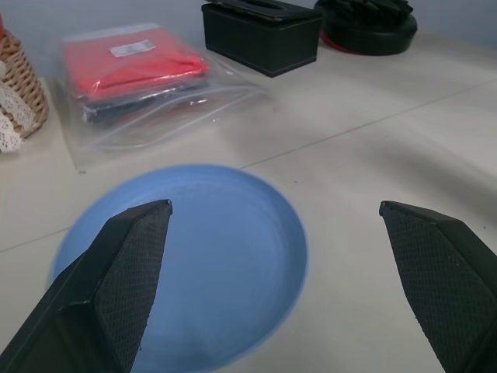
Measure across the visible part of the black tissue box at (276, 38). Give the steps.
Real size ~ 21.6 cm
Edges: (205, 38), (318, 38)
Size in pixels = 318 - 205 = 113 px
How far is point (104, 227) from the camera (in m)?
0.075
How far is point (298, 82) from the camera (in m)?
0.507
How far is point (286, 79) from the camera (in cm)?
51.4
